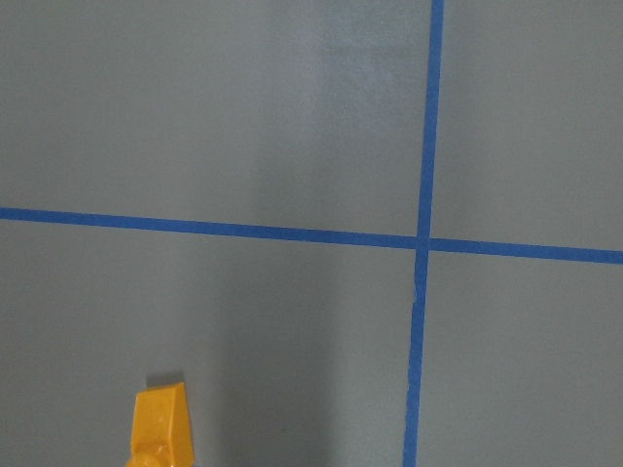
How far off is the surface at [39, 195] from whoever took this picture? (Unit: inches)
around 15.1 inches
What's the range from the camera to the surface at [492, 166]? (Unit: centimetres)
around 35.3 centimetres
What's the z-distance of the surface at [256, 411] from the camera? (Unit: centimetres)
around 35.2 centimetres
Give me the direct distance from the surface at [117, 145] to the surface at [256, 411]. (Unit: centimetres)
around 24.7 centimetres
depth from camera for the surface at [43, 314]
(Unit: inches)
around 14.7 inches
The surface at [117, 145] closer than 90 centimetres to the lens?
yes
